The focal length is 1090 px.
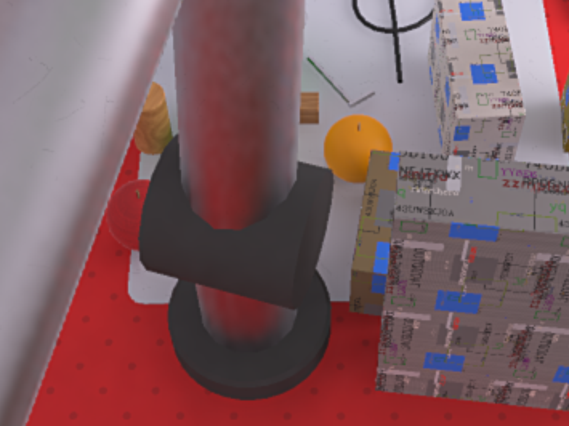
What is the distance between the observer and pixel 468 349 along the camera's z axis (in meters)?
0.848

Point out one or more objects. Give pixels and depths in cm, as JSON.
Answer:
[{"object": "box", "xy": [475, 76], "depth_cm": 98.8}, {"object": "cylinder", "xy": [154, 124], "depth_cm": 103.1}]

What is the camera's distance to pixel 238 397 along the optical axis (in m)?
0.927

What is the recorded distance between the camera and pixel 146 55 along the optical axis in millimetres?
413

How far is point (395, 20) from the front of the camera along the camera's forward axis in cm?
115.1

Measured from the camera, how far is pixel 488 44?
1.008 meters

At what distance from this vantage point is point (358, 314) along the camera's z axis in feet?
3.205

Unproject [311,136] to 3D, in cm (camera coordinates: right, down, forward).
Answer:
(2.7, -7.5, 108.0)

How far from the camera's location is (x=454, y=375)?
891 mm

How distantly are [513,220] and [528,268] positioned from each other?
0.051m

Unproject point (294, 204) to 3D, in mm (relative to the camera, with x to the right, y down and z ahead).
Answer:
(7, -6, 762)

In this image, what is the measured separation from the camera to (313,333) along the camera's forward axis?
3.042ft
